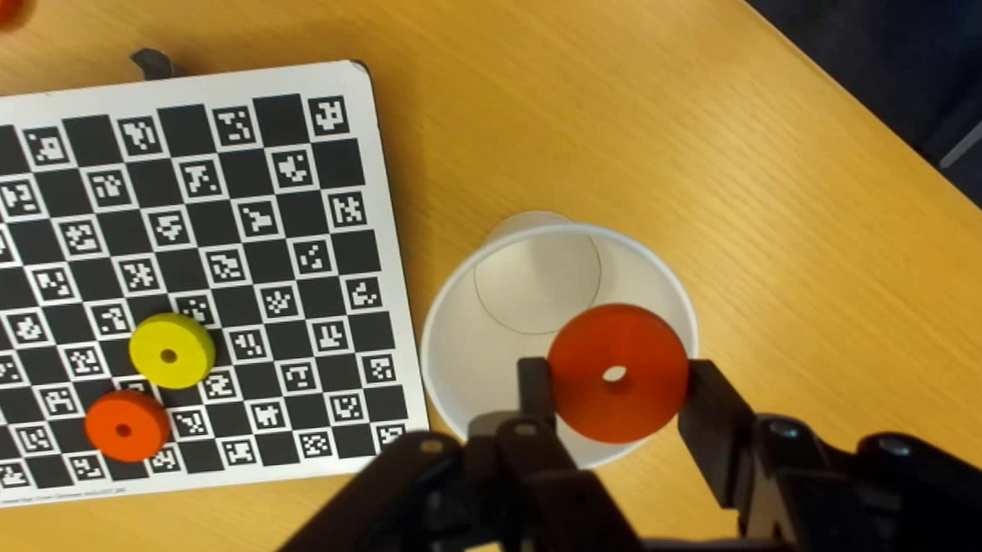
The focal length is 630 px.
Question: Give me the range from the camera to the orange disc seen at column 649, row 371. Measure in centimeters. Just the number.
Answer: 15.6

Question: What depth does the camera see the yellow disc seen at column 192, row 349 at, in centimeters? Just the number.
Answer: 29.2

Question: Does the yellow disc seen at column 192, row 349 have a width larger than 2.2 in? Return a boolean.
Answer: False

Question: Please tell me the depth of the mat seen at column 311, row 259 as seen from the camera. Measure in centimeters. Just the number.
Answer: 28.8

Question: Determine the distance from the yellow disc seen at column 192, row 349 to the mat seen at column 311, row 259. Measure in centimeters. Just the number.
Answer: 7.0

